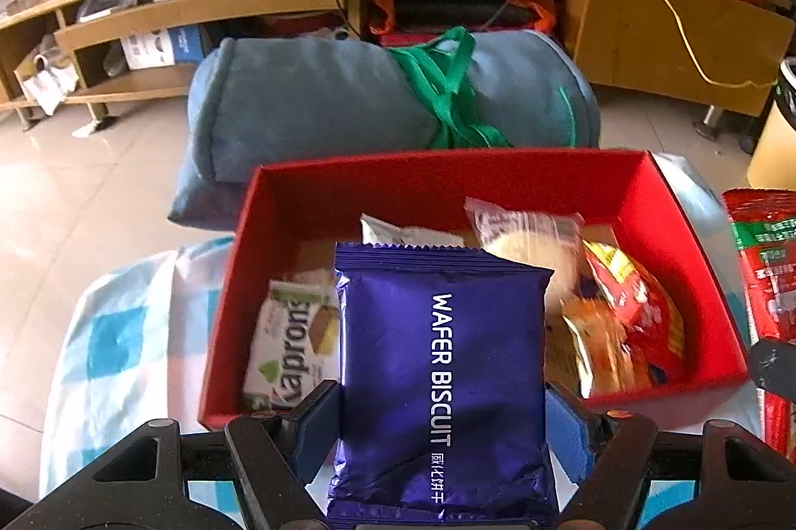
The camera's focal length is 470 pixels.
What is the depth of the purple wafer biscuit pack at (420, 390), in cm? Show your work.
Real size ≈ 6.3 cm
Edges: (344, 390), (544, 390)
Apparent size = 544 − 344 = 200 px
Depth = focal length × real size ÷ apparent size = 470 × 6.3 ÷ 200 = 14.8 cm
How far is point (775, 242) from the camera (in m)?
0.145
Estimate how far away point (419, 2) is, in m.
0.766
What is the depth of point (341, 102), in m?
0.340
